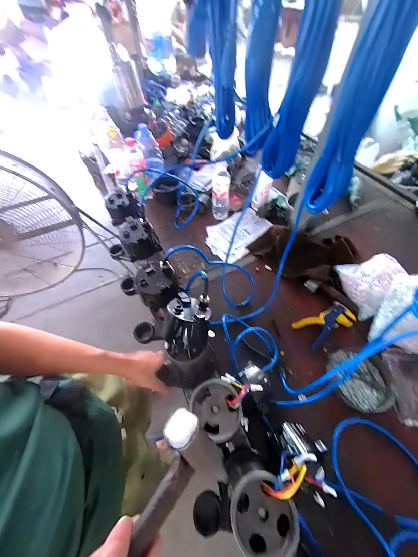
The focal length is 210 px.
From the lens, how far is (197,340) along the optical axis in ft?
1.260

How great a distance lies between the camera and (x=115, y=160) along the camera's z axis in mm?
904

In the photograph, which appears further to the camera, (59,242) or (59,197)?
(59,242)

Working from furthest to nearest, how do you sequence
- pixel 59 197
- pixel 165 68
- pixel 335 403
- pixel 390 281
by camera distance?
pixel 59 197, pixel 165 68, pixel 390 281, pixel 335 403

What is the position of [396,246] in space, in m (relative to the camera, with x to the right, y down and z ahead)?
(0.682, -0.115, 0.761)

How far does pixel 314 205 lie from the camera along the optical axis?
359mm

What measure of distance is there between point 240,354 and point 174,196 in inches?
27.03

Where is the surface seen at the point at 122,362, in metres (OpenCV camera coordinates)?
(-0.174, 0.169, 0.422)

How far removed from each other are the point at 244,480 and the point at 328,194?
0.461 metres

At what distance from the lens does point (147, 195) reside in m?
0.943

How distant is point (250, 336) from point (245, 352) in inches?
2.23

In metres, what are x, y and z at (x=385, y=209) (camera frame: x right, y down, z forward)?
(0.718, -0.280, 0.850)

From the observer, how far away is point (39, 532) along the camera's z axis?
8.67 inches

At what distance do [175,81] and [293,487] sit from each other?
7.325 ft

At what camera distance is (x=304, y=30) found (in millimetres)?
276

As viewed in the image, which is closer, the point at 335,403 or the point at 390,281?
the point at 335,403

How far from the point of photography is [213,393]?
1.262ft

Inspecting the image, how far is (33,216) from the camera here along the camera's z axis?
1.085m

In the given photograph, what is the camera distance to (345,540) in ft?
1.308

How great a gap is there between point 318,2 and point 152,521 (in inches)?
23.36

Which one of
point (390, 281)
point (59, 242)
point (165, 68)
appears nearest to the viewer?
point (390, 281)

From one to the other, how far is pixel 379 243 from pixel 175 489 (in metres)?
0.944
